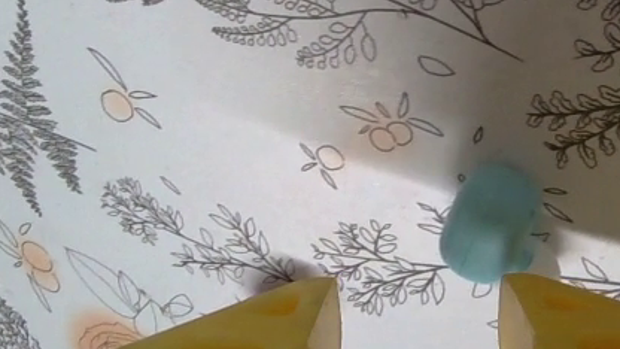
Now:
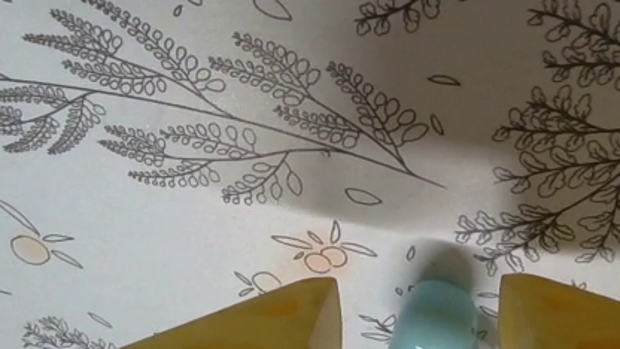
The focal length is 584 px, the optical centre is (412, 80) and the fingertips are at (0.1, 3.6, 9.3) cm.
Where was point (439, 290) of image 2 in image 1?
[504, 175]
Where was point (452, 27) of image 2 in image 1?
out of view
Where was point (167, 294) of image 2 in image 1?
[234, 163]
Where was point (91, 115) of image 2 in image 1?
out of view
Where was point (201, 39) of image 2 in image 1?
out of view
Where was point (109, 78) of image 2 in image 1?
out of view
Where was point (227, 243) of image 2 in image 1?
[296, 111]
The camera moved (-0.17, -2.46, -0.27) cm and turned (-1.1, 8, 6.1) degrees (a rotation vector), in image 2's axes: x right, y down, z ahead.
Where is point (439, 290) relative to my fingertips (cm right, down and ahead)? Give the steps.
In image 1: (504, 175)
Lens distortion: small
Without the rotation = (504, 175) rotated by (1.1, -8, -6.1) degrees = (431, 157)
Disparity in y = 157 - 290 = -133 px
Pixels from centre = 157 - 80 = 77 px
Depth = (focal length * move down - pixels from centre * move ahead) / disparity = (584 * (-2.46) - 77 * (-0.27)) / (-133) = (-1436.64 - (-20.79)) / (-133) = -1415.85 / (-133) = 10.6 cm
Right of the camera = (x - centre x) * depth / focal length = (439 - 412) * 10.6 / 584 = 0.5 cm
Down from the camera = (y - centre y) * depth / focal length = (290 - 80) * 10.6 / 584 = 3.8 cm
Offset = (right, down, depth) - fingertips = (0.5, 3.8, 10.6) - (0.1, 3.6, 9.3) = (0.4, 0.2, 1.3) cm
Would the fingertips close on that exact spot? maybe
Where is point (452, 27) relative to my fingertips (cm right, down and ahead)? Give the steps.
In image 1: out of view, so can't triangulate
Estimated depth: about 8.8 cm
Right of the camera = (x - centre x) * depth / focal length = (452 - 412) * 8.8 / 584 = 0.6 cm
Down from the camera = (y - centre y) * depth / focal length = (27 - 80) * 8.8 / 584 = -0.8 cm
Offset = (right, down, depth) - fingertips = (0.6, -0.8, 8.8) - (0.1, 3.6, 9.3) = (0.5, -4.4, -0.5) cm
Would the fingertips close on that exact spot? no
